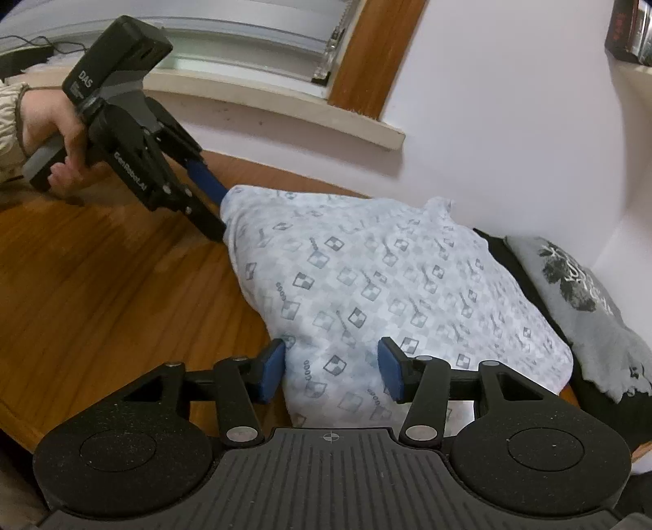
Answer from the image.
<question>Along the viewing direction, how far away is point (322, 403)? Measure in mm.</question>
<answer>117</answer>
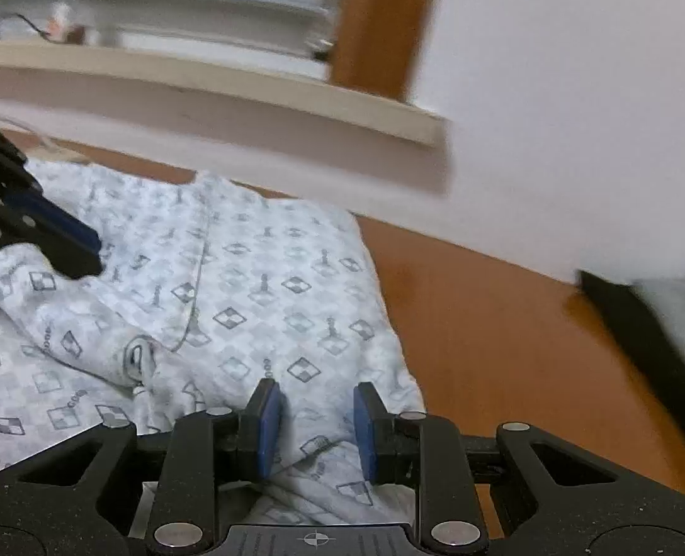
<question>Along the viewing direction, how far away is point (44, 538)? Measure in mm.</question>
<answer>47</answer>
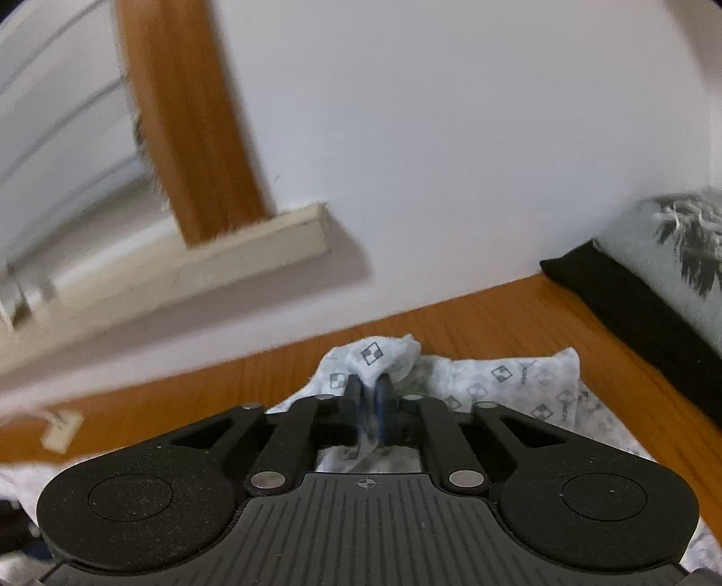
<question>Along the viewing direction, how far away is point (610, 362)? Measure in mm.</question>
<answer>189</answer>
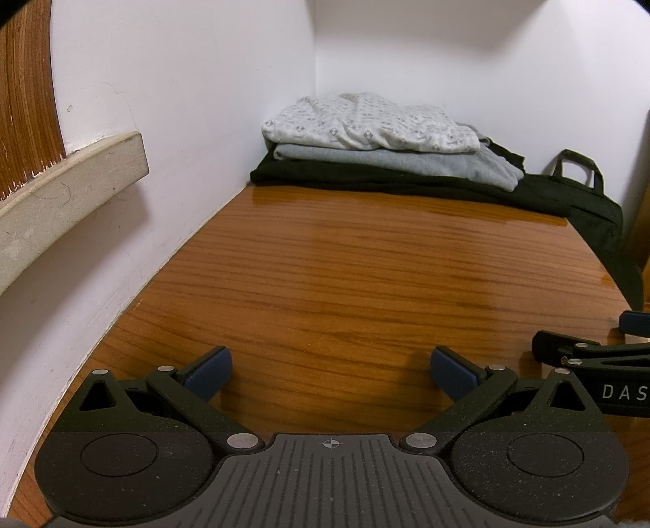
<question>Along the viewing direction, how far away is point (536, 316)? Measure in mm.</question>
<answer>169</answer>
